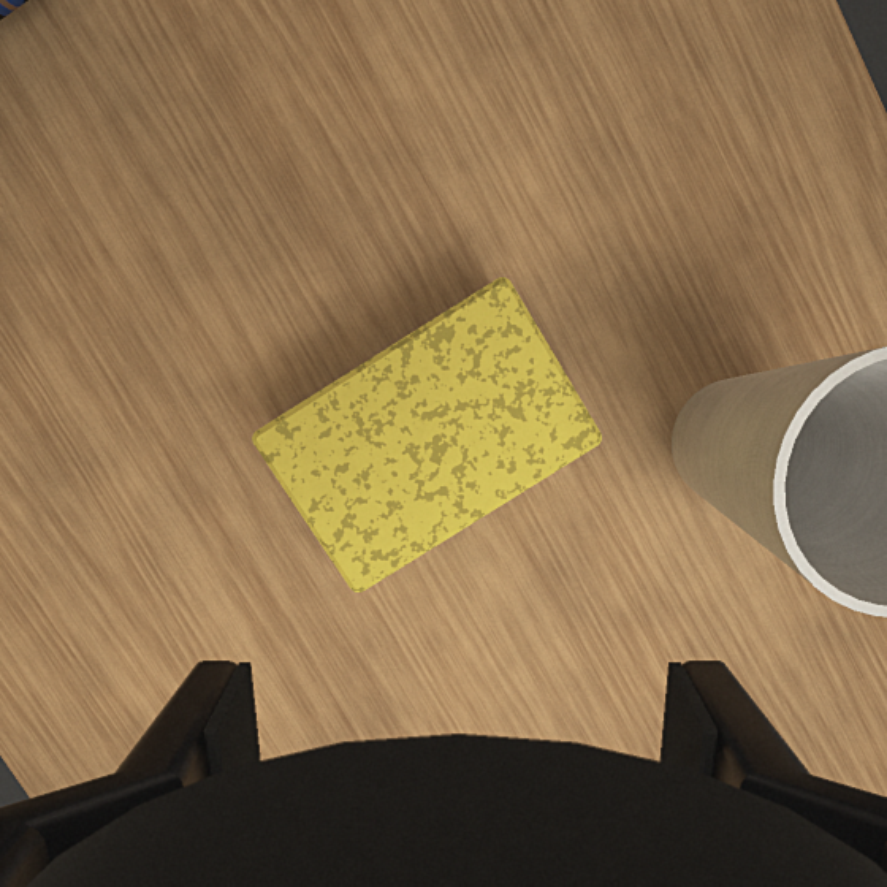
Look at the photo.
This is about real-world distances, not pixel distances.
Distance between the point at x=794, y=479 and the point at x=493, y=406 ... 0.125 metres
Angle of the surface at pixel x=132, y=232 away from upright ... 90°
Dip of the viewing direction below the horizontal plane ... 83°
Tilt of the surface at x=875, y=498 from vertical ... 7°
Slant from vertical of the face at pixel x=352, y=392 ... 90°
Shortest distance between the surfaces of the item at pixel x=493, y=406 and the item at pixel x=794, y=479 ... 0.034 metres
